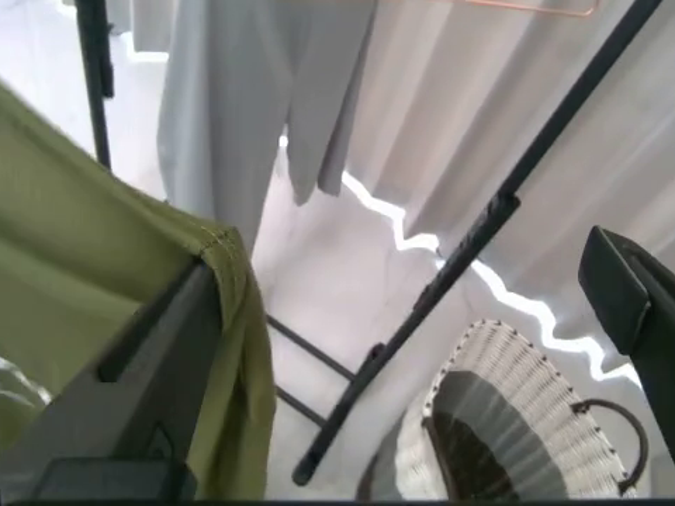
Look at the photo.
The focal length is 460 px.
1. Does the spot at x=456, y=437 appear deeper in the image than the spot at x=529, y=399? Answer in JSON.
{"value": true}
2. Distance, the spot at x=402, y=62 to the spot at x=317, y=356 in feet? Answer in JSON.
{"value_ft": 2.7}
3. How far does the spot at x=305, y=221 lie from the point of view of this shot in feet? Answer in JSON.
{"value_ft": 4.8}
4. Estimate depth: the spot at x=402, y=62. Give it in feet. Answer in JSON.
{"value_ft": 4.0}
5. Figure out whether the spot at x=435, y=257 or the spot at x=317, y=356 is nearer the camera. Answer in JSON.
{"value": "spot at x=317, y=356"}
6. Find the depth of the spot at x=397, y=311. Give it in feet. Answer in JSON.
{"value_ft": 4.4}
